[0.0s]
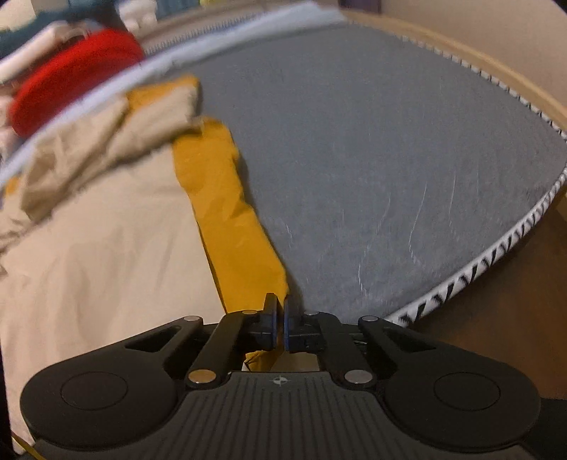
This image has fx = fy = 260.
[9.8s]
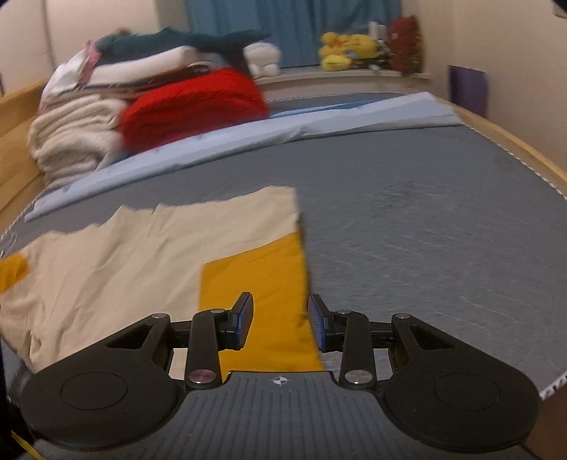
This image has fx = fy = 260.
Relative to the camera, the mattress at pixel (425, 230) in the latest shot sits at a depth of 38 centimetres.
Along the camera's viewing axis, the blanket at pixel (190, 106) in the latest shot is 81 centimetres out.
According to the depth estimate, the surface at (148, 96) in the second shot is 82 centimetres from the camera.
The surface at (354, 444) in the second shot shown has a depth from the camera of 4 centimetres.
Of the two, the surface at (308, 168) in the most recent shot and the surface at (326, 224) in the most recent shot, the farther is the surface at (308, 168) in the most recent shot.
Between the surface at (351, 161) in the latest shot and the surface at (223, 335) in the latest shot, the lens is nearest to the surface at (223, 335) in the latest shot.
